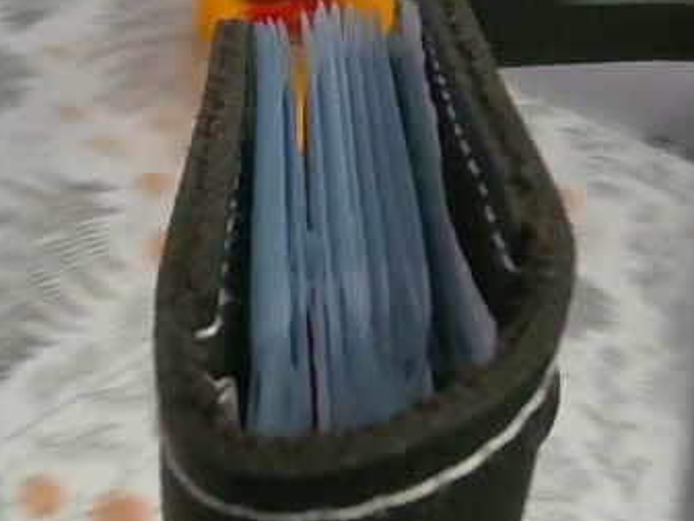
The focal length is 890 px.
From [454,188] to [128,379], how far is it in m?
0.421

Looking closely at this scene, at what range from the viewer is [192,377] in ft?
0.148

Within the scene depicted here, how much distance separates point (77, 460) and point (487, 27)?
35.6 cm

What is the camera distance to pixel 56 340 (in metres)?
0.464

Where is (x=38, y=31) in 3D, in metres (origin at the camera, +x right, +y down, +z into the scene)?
(-0.215, -0.157, 0.625)

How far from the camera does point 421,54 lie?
78mm

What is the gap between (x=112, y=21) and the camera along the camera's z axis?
65.3 cm

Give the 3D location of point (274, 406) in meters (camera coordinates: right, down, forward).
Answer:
(-0.004, 0.008, 0.048)

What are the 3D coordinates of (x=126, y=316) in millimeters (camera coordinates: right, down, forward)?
(-122, 31, 486)

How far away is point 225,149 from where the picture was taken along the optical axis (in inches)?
2.56

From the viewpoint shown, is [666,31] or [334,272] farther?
[666,31]

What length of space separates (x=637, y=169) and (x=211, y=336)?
0.688 meters

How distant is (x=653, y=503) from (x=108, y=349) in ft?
1.023

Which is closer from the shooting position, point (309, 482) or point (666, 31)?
point (309, 482)

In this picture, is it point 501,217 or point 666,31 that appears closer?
point 501,217

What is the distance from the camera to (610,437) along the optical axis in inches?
20.28

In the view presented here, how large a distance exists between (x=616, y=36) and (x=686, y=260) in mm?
540

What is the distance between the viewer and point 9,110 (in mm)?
568

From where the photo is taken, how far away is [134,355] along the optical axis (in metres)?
0.470

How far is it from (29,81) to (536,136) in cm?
36.5

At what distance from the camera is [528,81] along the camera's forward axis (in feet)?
2.418
